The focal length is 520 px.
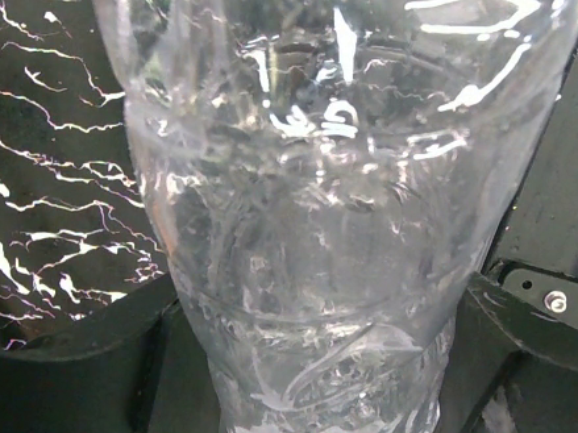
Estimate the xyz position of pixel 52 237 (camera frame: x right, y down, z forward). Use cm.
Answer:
(-16.1, 1.4, 36.9)

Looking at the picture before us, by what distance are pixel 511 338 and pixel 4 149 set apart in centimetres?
35.7

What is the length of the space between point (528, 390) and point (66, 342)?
0.065 metres

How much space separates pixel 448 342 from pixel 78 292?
0.332 m

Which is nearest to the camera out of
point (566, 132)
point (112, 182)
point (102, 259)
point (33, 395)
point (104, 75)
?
point (33, 395)

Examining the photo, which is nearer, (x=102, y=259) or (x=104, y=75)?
(x=104, y=75)

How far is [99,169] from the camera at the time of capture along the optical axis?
345mm

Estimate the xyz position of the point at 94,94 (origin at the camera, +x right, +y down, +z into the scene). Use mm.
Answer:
(-120, -76, 326)

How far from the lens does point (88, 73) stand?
32.2cm

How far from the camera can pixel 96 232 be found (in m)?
0.362

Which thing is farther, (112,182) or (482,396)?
(112,182)

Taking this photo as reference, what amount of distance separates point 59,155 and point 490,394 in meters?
0.327

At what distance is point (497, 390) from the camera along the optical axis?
3.13 inches

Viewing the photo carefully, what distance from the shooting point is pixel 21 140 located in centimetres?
34.6

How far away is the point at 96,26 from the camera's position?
31.0cm

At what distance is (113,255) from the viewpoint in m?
0.366

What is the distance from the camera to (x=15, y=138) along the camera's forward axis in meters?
0.347

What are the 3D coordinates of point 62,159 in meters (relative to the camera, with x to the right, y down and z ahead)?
(-0.146, -0.037, 0.346)

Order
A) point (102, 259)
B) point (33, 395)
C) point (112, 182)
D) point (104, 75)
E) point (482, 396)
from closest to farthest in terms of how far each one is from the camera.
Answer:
point (33, 395)
point (482, 396)
point (104, 75)
point (112, 182)
point (102, 259)

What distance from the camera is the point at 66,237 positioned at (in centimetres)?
36.7

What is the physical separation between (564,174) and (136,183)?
269mm

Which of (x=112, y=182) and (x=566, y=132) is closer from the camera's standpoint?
(x=566, y=132)
